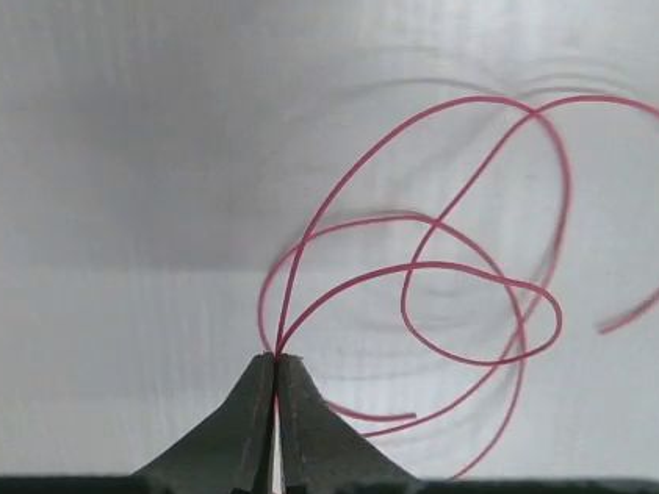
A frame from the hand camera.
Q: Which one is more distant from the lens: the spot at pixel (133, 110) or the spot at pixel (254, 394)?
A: The spot at pixel (133, 110).
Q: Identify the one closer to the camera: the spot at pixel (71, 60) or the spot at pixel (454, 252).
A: The spot at pixel (71, 60).
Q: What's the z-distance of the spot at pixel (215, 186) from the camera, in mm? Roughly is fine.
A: 160 mm.
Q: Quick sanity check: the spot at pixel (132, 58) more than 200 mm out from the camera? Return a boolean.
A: False
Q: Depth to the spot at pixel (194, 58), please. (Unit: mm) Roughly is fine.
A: 147 mm.
